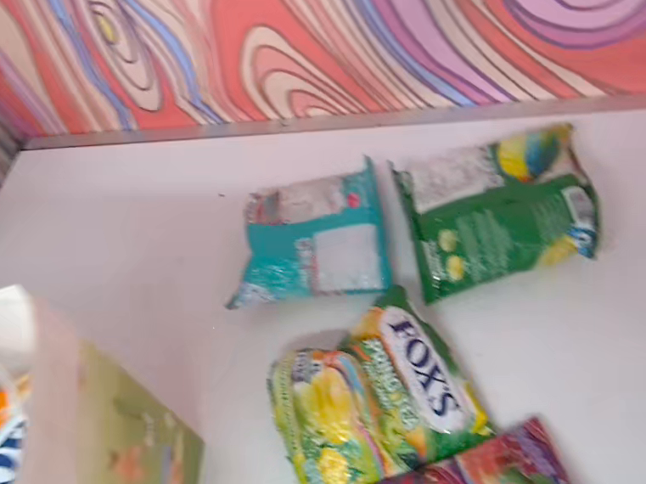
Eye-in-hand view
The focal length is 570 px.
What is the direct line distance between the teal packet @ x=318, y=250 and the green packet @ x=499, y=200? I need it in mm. 157 mm
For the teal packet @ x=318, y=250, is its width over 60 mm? yes
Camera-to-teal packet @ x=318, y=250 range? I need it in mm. 514 mm
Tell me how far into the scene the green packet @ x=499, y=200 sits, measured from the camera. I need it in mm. 473 mm
